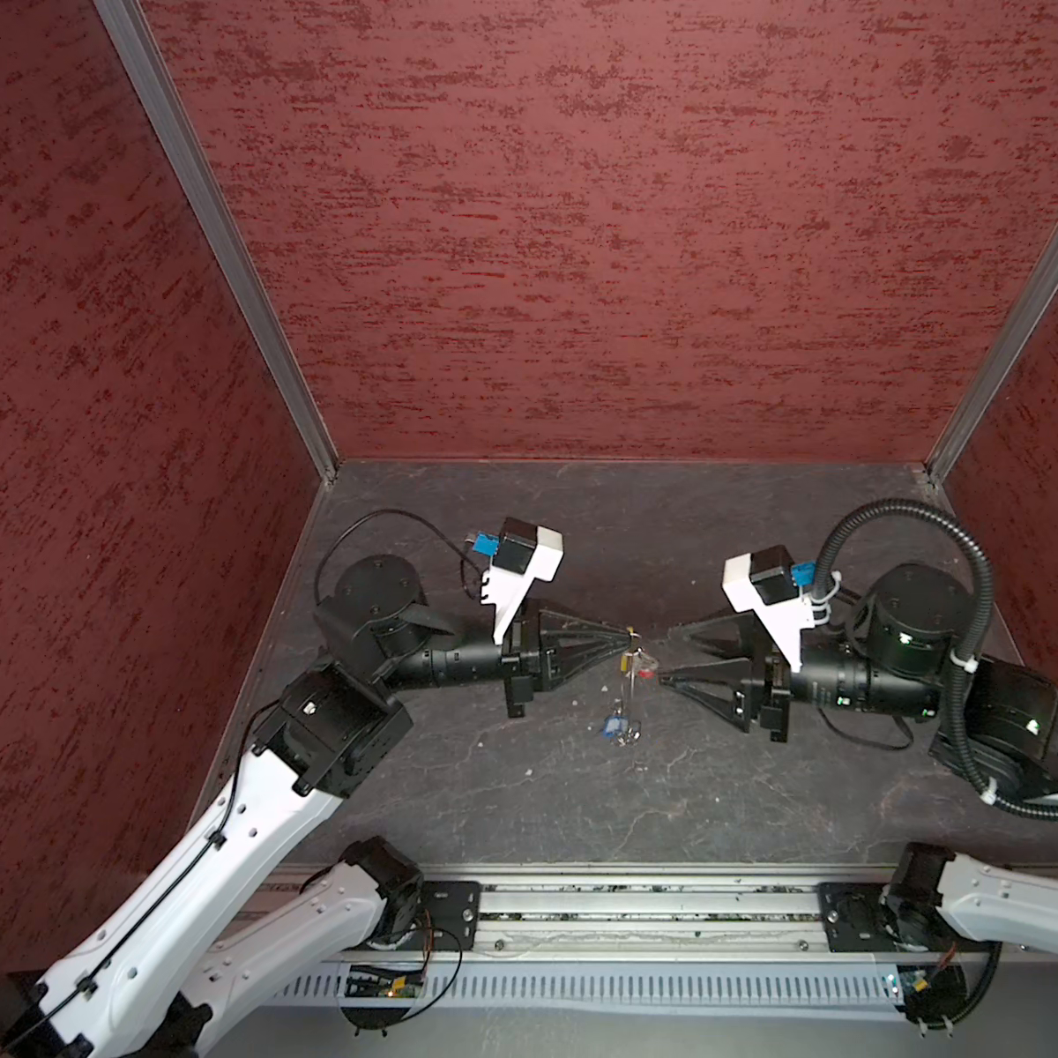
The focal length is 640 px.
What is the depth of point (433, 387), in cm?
113.2
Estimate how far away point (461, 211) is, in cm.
89.0
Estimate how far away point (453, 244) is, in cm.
92.8
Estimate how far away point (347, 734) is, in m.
0.449
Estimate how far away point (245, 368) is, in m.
0.998
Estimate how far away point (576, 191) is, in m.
0.867
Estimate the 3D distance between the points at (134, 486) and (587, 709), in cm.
64.1
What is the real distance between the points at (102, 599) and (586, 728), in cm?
60.5
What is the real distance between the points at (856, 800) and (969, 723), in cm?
48.4
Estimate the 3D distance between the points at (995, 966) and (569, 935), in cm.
48.1
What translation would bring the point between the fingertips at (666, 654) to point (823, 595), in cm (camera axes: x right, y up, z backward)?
10.3, 5.9, 8.5
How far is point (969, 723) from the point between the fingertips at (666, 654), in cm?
22.3
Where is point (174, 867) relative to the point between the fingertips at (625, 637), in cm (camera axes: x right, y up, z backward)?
-29.6, -12.7, 11.8
